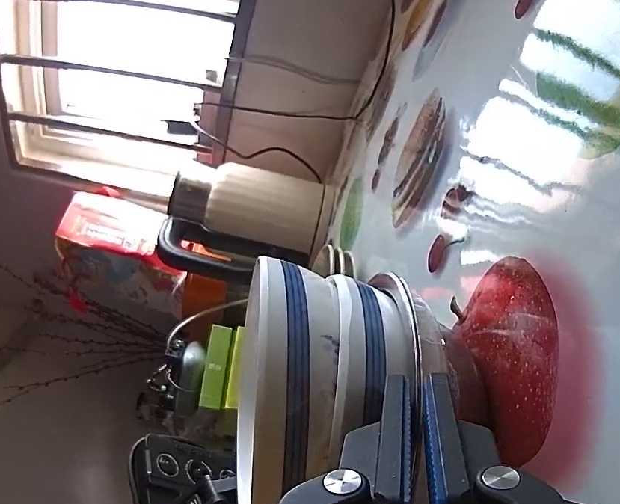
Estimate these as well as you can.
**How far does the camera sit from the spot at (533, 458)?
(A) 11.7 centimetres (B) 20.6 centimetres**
A

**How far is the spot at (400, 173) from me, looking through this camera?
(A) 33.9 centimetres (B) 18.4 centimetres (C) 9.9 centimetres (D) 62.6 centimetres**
A

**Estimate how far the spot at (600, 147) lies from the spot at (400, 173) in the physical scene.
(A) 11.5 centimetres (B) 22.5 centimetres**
B

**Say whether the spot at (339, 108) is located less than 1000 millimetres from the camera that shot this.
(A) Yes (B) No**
A

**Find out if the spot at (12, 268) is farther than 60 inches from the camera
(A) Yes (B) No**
B

